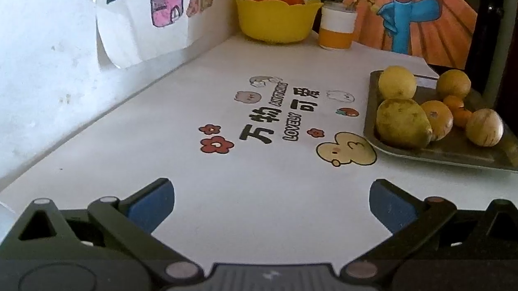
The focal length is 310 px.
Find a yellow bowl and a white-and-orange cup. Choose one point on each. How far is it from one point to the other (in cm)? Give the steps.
Yellow bowl: at (270, 21), depth ≈ 62.4 cm
White-and-orange cup: at (339, 19), depth ≈ 64.7 cm
Gap in the image plane ≈ 15.3 cm
Depth gap = 64.7 − 62.4 = 2.3 cm
Distance = √(gap in the image plane² + depth gap²) = √(15.3² + 2.3²) = 15.5 cm
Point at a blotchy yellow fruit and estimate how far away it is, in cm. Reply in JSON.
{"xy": [396, 82], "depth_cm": 39.7}
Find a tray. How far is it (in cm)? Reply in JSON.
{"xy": [453, 149], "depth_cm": 30.3}
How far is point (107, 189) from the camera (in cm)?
19.7
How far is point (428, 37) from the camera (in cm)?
103.1
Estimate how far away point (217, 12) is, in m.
0.60
